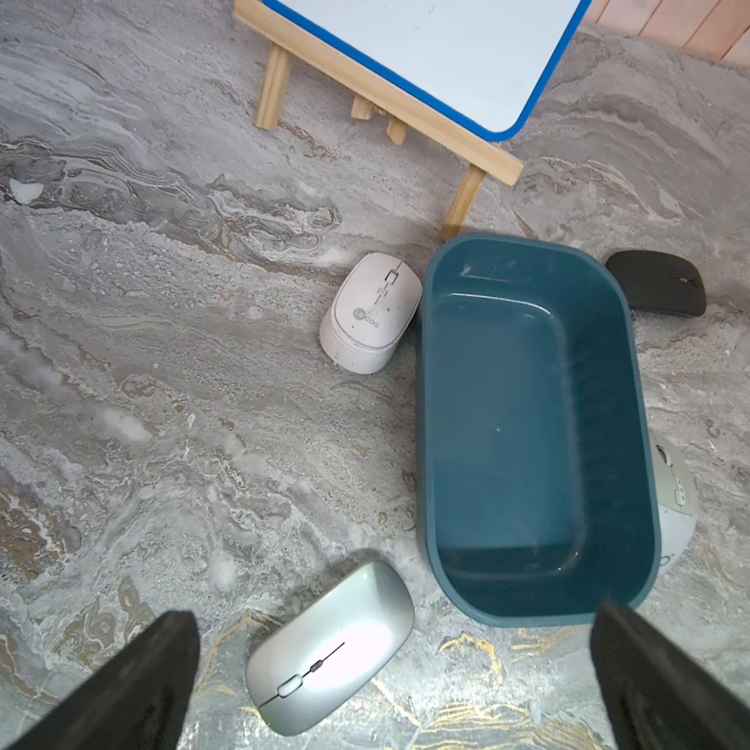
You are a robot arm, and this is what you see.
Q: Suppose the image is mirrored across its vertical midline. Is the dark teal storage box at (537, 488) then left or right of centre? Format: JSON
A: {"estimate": "left"}
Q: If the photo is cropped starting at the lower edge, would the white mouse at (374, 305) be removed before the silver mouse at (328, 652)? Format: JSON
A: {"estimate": "no"}
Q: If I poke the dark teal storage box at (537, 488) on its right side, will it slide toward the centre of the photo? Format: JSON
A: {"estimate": "yes"}
